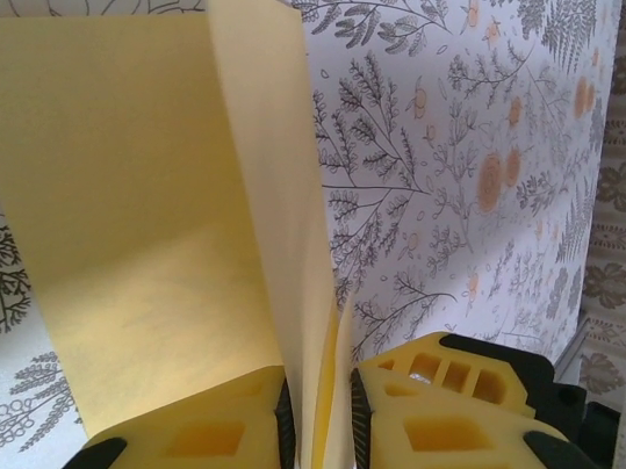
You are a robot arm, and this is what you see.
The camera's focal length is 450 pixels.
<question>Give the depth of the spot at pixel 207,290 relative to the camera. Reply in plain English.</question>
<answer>Relative to the camera, the spot at pixel 207,290 sits at a depth of 13.6 centimetres.</answer>
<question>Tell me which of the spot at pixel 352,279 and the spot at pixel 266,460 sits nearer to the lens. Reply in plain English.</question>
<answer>Comparing how far the spot at pixel 352,279 and the spot at pixel 266,460 are from the camera, the nearer is the spot at pixel 266,460.</answer>
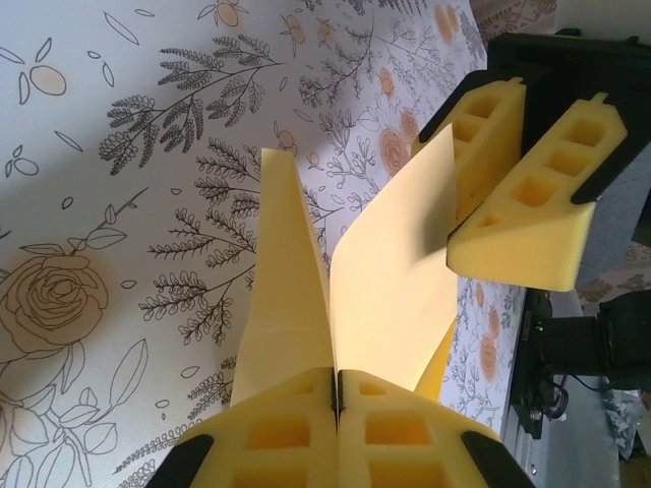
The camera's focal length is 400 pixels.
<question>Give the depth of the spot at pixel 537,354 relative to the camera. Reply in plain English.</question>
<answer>Relative to the camera, the spot at pixel 537,354 sits at a depth of 42.2 centimetres.</answer>
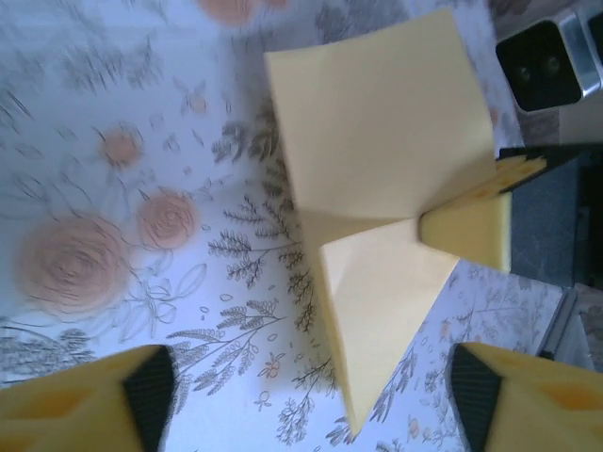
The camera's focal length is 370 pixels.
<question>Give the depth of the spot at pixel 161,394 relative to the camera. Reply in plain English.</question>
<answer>Relative to the camera, the spot at pixel 161,394 sits at a depth of 8.5 centimetres.</answer>
